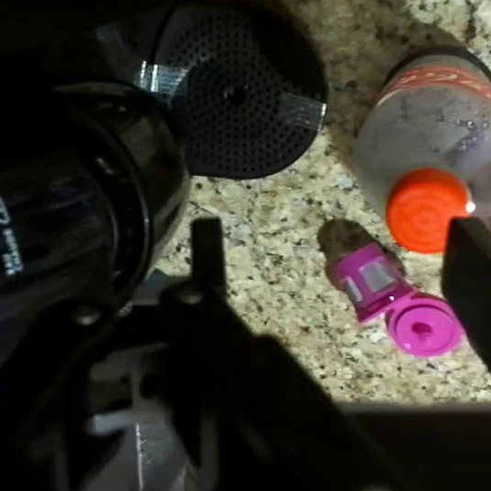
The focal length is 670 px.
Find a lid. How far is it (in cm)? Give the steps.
Location: (430, 195)
Edges: (400, 245), (449, 174)
Apparent span = √((449 − 400)² + (245 − 174)²) = 86 px
Real span ≈ 3.2 cm
Distance from the camera = focal length × real span / apparent span = 670 × 3.2 / 86 = 24.9 cm
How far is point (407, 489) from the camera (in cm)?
7.3
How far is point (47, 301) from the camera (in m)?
0.20
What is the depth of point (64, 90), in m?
0.25
